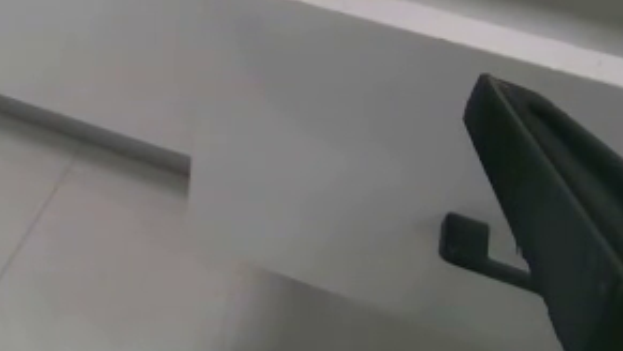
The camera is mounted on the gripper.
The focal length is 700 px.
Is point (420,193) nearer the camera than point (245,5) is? no
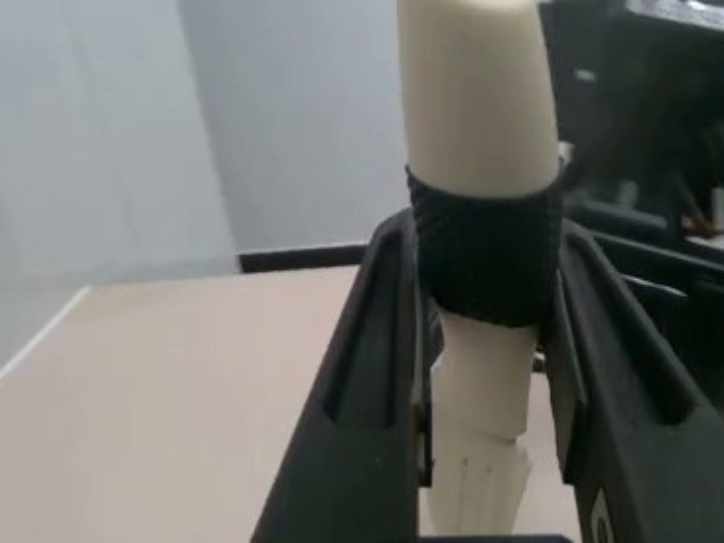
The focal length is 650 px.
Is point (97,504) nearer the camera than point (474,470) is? no
